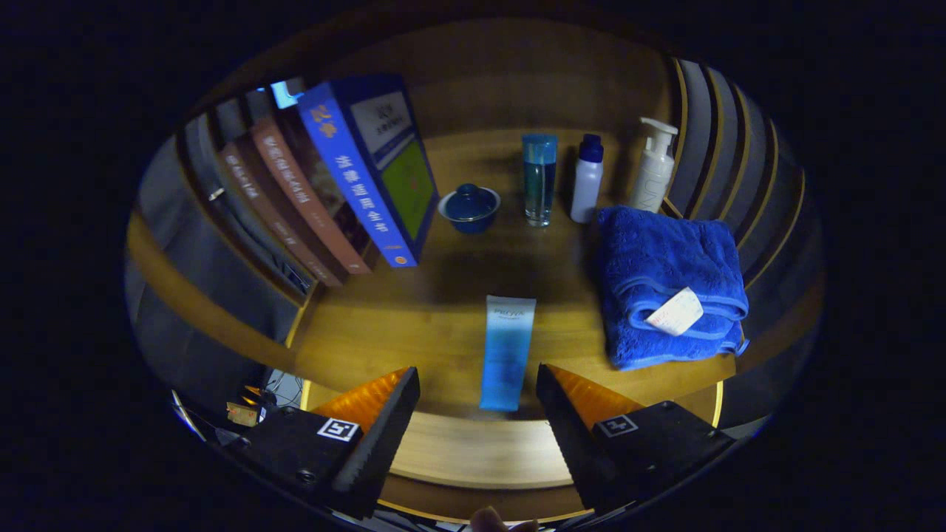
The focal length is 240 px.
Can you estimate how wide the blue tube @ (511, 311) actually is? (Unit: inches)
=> 1.5 in
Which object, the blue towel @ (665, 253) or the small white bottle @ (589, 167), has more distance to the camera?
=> The small white bottle
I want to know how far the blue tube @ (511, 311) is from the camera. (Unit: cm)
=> 23.4 cm
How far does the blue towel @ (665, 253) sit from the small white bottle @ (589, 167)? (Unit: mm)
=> 143 mm
